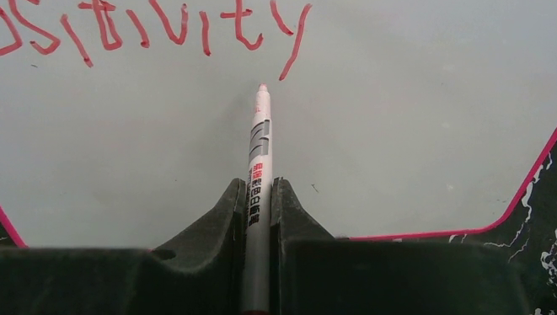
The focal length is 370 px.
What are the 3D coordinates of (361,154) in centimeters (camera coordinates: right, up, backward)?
(6.0, 0.2, -26.6)

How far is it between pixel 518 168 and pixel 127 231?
1.038 feet

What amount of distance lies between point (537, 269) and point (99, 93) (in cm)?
43.1

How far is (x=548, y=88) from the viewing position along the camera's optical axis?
240 mm

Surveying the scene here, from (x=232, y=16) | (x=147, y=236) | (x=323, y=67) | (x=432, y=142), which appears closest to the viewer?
(x=232, y=16)

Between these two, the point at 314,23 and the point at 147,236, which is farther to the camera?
the point at 147,236

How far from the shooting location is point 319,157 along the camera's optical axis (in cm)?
26.4

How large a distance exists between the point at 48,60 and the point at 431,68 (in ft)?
0.733

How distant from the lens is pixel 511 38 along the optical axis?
0.700 ft

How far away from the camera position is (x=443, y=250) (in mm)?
35

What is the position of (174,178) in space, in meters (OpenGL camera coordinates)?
(-0.075, -0.015, -0.264)

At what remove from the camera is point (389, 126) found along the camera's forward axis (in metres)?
0.252

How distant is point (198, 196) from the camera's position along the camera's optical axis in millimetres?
278

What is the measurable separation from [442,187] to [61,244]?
31.3cm

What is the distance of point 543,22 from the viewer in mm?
208

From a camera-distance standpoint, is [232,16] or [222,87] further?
[222,87]

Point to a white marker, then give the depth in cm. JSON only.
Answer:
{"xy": [260, 137], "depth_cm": 15.9}

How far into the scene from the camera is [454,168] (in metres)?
0.283
